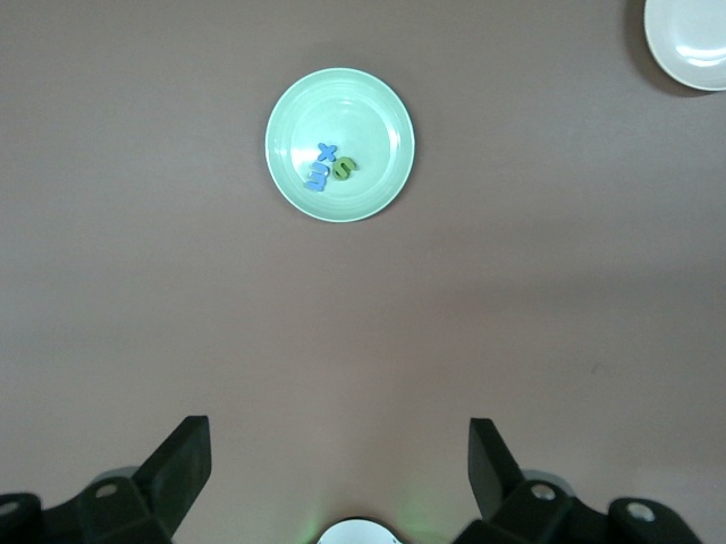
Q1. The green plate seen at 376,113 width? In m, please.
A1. Roughly 0.201 m

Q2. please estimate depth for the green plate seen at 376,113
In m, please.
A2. Roughly 0.593 m

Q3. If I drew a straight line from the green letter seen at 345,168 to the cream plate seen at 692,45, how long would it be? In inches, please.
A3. Roughly 18.6 in

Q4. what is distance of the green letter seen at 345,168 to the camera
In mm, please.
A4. Roughly 605 mm

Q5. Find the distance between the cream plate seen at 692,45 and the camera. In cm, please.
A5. Roughly 55.9 cm

